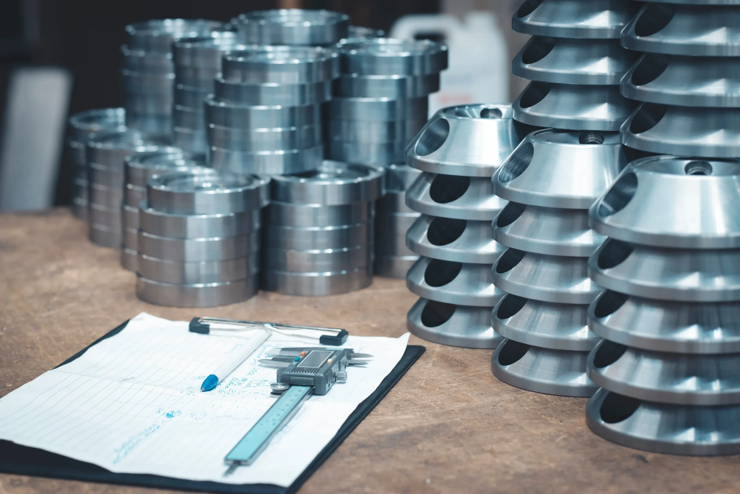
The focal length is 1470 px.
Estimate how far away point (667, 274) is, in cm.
99.8
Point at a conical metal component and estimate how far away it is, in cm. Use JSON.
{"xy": [572, 106], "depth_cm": 114.6}
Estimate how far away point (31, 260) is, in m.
1.490
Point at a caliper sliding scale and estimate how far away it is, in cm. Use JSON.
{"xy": [292, 393], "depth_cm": 109.9}
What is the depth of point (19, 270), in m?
1.456
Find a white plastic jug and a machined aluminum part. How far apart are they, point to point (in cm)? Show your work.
White plastic jug: pixel (464, 56), depth ≈ 215.8 cm
Machined aluminum part: pixel (560, 169), depth ≈ 109.2 cm
Difference in the image plane ≈ 22.1 cm
Depth difference = 215.8 - 109.2 = 106.6 cm
Distance = √(difference in the image plane² + depth difference²) = √(22.1² + 106.6²) = 108.9 cm
